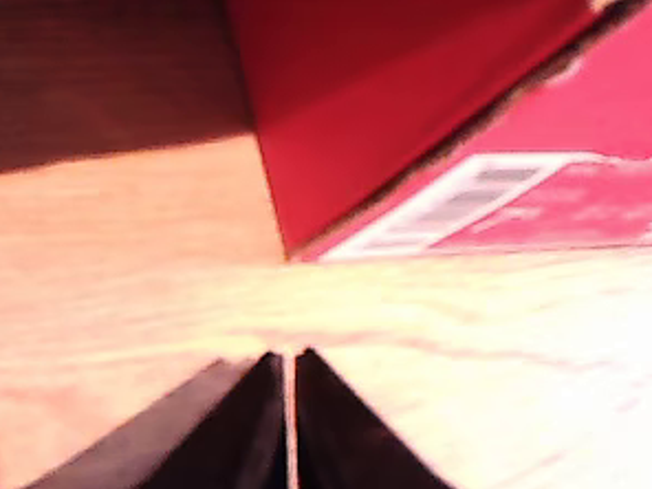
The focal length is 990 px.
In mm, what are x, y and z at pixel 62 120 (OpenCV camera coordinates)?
(-43, -20, 159)

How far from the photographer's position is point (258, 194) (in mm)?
174

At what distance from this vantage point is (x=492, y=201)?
0.512 feet

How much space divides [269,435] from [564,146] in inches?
2.25

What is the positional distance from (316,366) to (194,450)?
0.085 ft

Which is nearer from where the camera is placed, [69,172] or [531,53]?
[531,53]

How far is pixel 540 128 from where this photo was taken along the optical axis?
0.127 metres

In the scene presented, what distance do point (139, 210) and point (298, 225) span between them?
2.6 centimetres

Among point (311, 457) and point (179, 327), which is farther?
point (179, 327)

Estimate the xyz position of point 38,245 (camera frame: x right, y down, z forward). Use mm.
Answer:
(-43, 0, 148)

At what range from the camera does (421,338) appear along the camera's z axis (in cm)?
18.0

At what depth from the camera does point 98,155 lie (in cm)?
16.0

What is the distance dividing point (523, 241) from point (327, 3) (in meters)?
0.067

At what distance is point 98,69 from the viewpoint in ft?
0.547

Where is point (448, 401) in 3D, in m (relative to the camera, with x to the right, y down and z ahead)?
(0.021, 0.027, 0.178)

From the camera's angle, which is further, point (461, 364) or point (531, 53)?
point (461, 364)

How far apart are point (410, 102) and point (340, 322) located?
5.3 centimetres

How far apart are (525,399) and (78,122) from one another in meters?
0.095

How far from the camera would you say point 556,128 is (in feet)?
0.421

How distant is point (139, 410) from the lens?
146 millimetres

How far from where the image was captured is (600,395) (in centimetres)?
19.8
